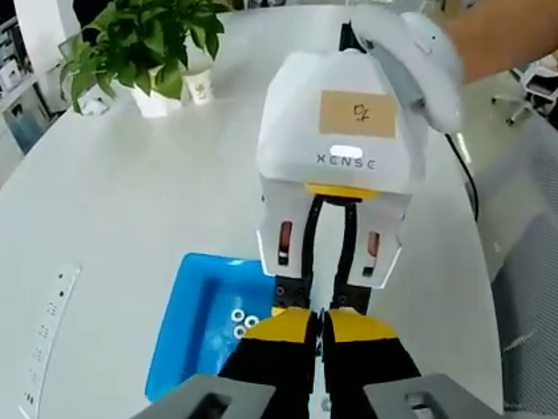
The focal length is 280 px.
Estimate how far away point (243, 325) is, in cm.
26.5
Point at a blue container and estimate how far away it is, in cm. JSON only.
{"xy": [213, 285], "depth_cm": 29.6}
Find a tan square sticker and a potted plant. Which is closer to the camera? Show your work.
Tan square sticker: pixel (348, 112), depth ≈ 9.0 cm
Potted plant: pixel (160, 28), depth ≈ 36.0 cm
Comparison: 9.0 < 36.0
Closer: tan square sticker
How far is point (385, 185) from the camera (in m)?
0.093
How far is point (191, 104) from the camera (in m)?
0.595
